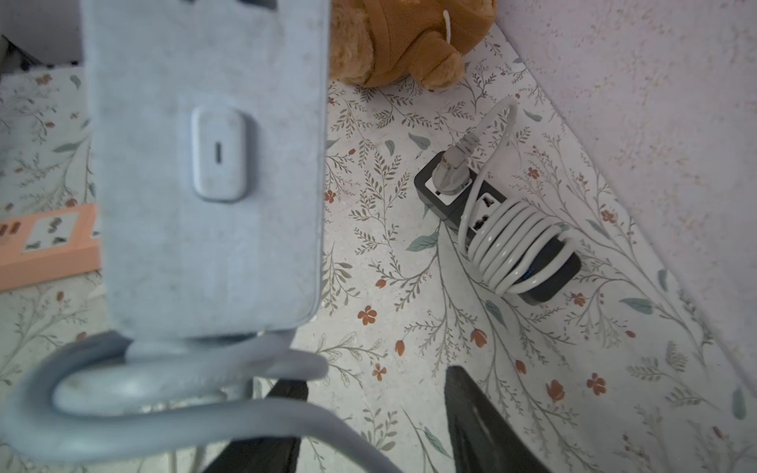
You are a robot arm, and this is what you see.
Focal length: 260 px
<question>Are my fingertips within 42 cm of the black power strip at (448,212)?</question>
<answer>Yes.</answer>
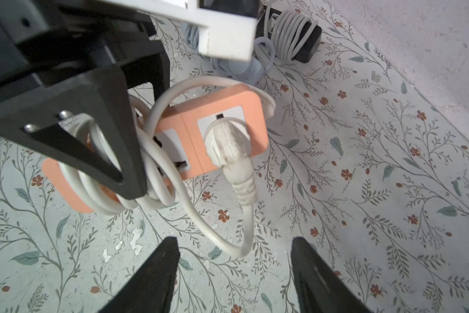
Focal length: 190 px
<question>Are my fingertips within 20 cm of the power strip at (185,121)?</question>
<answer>Yes.</answer>
